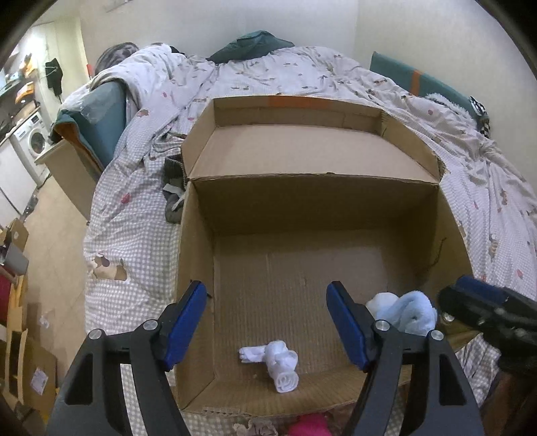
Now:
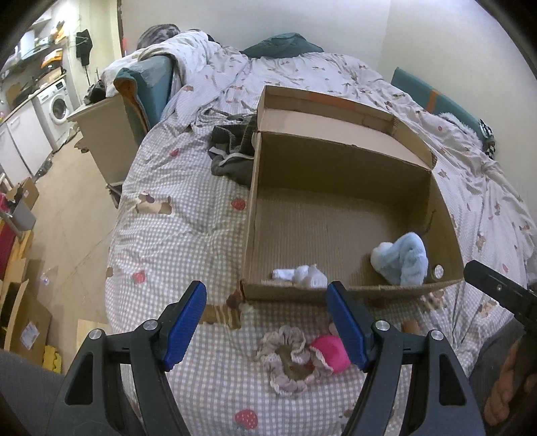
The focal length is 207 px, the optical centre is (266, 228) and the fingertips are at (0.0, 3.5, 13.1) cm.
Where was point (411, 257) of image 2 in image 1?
[414, 331]
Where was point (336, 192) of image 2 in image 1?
[314, 228]
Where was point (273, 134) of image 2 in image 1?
[208, 180]
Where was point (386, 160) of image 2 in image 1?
[375, 182]
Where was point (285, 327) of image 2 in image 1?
[254, 421]
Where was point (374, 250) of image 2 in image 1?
[368, 303]
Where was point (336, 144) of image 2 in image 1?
[301, 176]
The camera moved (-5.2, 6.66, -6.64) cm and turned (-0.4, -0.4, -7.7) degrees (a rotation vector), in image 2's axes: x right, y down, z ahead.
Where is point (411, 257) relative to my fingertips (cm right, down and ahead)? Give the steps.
Same point in image 1: (414, 331)
Lens distortion: too large to triangulate
Depth by eye ≈ 19.1 cm
Right of the camera ≈ 16.4 cm
Down from the camera ≈ 3.3 cm
Offset = (right, down, depth) - fingertips = (16.4, 3.3, 19.1) - (0.0, 3.5, 13.1) = (16.4, -0.2, 6.0) cm
Would closing now pinch that exact spot? no
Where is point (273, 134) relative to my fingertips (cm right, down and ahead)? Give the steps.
Same point in image 1: (208, 180)
Lens distortion: small
Corrected for the turn = (208, 180) rotated by (0.4, 0.4, 7.7) degrees = (216, 171)
Disparity in x = 216 - 273 = -57 px
Pixels from centre = 216 - 266 = -50 px
Depth = (focal length × move right - pixels from centre × move ahead) / disparity = (207 × (-5.2) - (-50) × (-6.64)) / (-57) = (-1076.4 - 332) / (-57) = -1408.4 / (-57) = 24.7 cm
Right of the camera ≈ 0.9 cm
Down from the camera ≈ -12.1 cm
Offset = (right, down, depth) - fingertips = (0.9, -12.1, 24.7) - (0.0, 3.5, 13.1) = (0.9, -15.6, 11.6) cm
Would closing now pinch that exact spot? no
